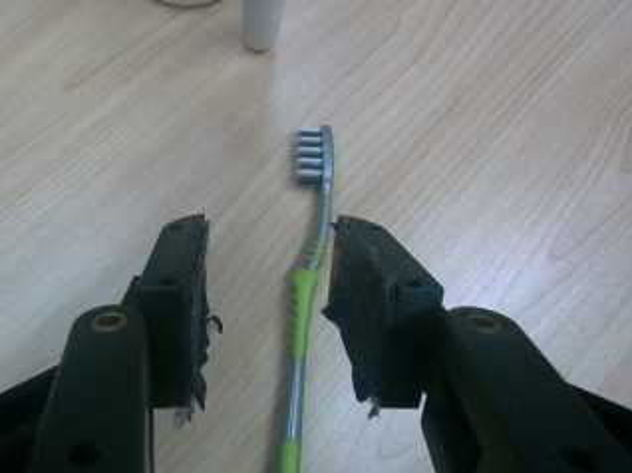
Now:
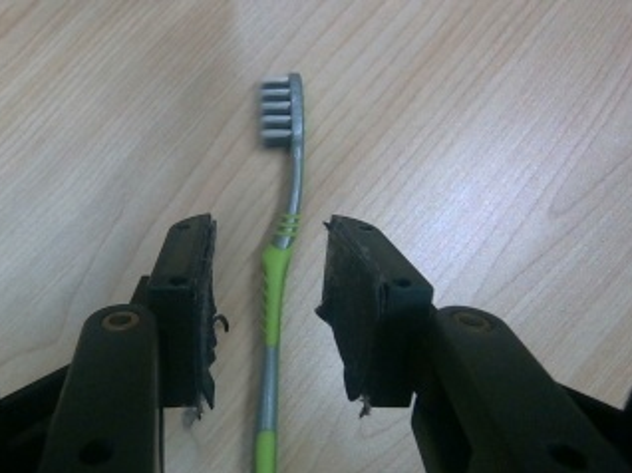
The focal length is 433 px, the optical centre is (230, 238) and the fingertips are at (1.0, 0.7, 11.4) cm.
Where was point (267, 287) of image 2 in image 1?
[296, 304]
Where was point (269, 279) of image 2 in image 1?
[298, 297]
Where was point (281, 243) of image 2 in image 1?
[310, 266]
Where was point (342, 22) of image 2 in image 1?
[366, 89]
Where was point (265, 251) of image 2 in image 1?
[295, 273]
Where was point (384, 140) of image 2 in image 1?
[401, 185]
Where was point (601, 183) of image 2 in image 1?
[593, 234]
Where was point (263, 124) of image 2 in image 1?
[298, 164]
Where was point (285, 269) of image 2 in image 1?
[313, 289]
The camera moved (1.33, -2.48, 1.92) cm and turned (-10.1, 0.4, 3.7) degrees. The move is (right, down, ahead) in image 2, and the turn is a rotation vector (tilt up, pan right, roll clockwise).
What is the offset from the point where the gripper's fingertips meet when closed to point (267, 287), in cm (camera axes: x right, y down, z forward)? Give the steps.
In image 1: (296, 304)
Lens distortion: small
With the camera's turn undone = (296, 304) rotated by (10.1, -0.4, -3.7) degrees = (294, 223)
Shift in y = 223 - 287 = -64 px
Pixels from centre = 223 - 238 = -15 px
Depth = (focal length * move down - pixels from centre * move ahead) / shift = (433 * (-2.48) - (-15) * 1.92) / (-64) = (-1073.84 - (-28.8)) / (-64) = -1045.04 / (-64) = 16.3 cm
Right of the camera = (x - centre x) * depth / focal length = (267 - 230) * 16.3 / 433 = 1.4 cm
Down from the camera = (y - centre y) * depth / focal length = (287 - 238) * 16.3 / 433 = 1.8 cm
Offset = (right, down, depth) - fingertips = (1.4, 1.8, 16.3) - (1.0, 0.7, 11.4) = (0.4, 1.1, 4.9) cm
Between the fingers? no
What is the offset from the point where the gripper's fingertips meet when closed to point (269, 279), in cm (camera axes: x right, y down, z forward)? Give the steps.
In image 1: (298, 297)
Lens distortion: small
With the camera's turn undone = (298, 297) rotated by (10.1, -0.4, -3.7) degrees = (296, 216)
Shift in y = 216 - 279 = -63 px
Pixels from centre = 216 - 238 = -22 px
Depth = (focal length * move down - pixels from centre * move ahead) / shift = (433 * (-2.48) - (-22) * 1.92) / (-63) = (-1073.84 - (-42.24)) / (-63) = -1031.6 / (-63) = 16.4 cm
Right of the camera = (x - centre x) * depth / focal length = (269 - 230) * 16.4 / 433 = 1.5 cm
Down from the camera = (y - centre y) * depth / focal length = (279 - 238) * 16.4 / 433 = 1.6 cm
Offset = (right, down, depth) - fingertips = (1.5, 1.6, 16.4) - (1.0, 0.7, 11.4) = (0.5, 0.9, 5.0) cm
Between the fingers? no
